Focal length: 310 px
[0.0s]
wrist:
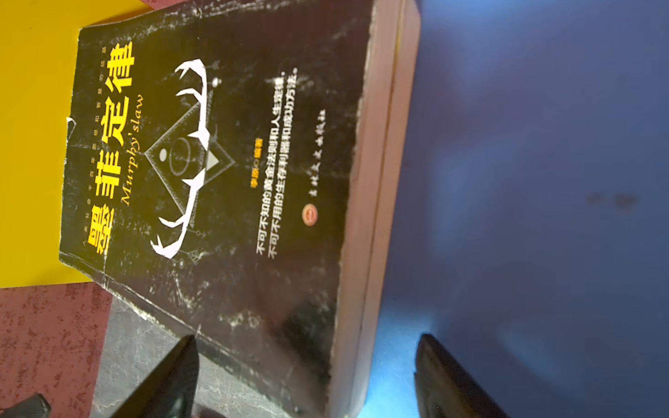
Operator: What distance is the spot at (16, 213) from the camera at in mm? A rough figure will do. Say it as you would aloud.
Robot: one hundred sixty-six millimetres
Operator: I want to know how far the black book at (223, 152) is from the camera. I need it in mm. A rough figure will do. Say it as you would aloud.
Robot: one hundred fourteen millimetres
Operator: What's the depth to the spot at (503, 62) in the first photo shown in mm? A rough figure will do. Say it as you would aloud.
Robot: one hundred six millimetres
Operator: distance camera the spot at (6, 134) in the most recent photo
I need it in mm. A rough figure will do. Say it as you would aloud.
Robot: one hundred fifty-six millimetres
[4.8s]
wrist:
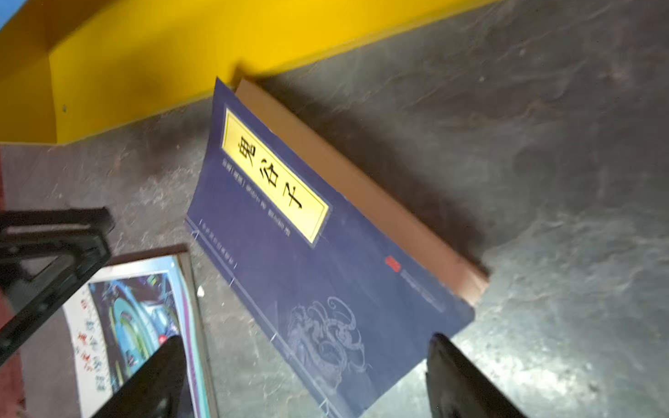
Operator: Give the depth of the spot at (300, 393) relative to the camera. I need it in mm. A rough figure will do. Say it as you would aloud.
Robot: two hundred twenty-four millimetres
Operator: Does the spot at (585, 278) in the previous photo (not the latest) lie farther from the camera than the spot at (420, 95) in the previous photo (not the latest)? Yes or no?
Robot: no
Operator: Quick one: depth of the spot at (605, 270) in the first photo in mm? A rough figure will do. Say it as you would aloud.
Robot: ninety-two millimetres
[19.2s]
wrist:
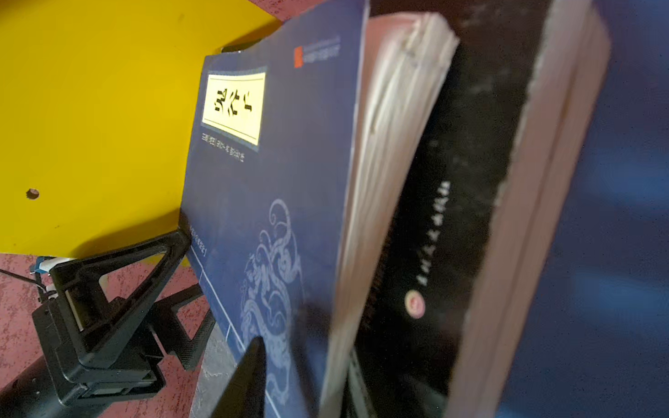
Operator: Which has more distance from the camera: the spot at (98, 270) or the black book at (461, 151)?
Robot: the spot at (98, 270)
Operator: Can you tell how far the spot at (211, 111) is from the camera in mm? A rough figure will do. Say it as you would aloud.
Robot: one hundred seventy-eight millimetres
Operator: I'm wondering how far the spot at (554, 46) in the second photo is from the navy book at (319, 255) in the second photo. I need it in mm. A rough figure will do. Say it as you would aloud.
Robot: one hundred forty-four millimetres
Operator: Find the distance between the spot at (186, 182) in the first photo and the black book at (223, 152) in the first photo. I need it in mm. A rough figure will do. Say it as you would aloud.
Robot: twenty-five millimetres
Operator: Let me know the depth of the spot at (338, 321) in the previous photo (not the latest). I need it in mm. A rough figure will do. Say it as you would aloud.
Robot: one hundred eighty-six millimetres
